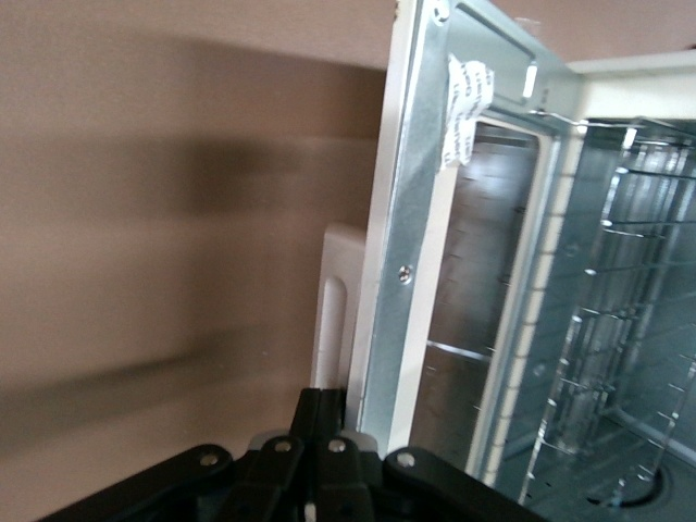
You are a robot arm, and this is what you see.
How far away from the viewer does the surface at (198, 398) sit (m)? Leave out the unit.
0.205
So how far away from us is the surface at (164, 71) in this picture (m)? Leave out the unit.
0.159
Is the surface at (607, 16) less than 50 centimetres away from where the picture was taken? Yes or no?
Yes
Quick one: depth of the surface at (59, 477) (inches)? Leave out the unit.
7.1
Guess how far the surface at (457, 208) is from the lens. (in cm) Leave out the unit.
25.6
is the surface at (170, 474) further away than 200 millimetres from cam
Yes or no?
No
